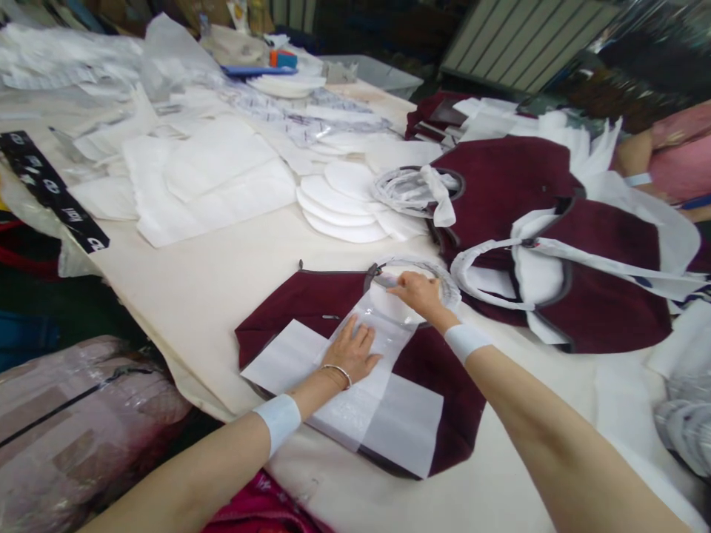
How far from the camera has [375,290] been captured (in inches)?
21.53

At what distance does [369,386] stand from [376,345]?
95 millimetres

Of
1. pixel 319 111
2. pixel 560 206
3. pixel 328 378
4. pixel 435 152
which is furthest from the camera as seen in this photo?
pixel 319 111

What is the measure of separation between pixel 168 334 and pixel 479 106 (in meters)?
1.288

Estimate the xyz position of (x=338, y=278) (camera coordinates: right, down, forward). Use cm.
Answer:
(-4.1, 3.6, 53.0)

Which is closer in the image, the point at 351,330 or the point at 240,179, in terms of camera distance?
the point at 351,330

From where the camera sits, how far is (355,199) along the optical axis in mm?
703

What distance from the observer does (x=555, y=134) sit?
798 mm

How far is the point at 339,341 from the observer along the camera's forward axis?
0.453 metres

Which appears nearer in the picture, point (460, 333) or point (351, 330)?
point (460, 333)

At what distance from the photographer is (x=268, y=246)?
0.566m

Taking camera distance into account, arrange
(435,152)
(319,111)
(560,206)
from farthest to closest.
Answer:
(319,111), (435,152), (560,206)

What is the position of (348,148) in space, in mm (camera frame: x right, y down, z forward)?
(-29, -570, 838)

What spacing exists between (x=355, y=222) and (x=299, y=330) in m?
0.408

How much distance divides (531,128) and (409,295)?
0.846 meters

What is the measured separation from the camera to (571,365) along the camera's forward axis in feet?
2.011

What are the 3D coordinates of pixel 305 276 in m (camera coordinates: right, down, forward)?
(-0.113, 0.029, 0.505)

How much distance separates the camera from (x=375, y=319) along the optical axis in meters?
0.509

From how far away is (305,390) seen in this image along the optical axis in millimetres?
351

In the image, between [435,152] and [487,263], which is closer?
[487,263]

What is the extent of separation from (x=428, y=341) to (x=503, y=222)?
1.479 ft

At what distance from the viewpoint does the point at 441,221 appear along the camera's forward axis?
0.591 m

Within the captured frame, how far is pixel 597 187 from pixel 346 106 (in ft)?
3.472
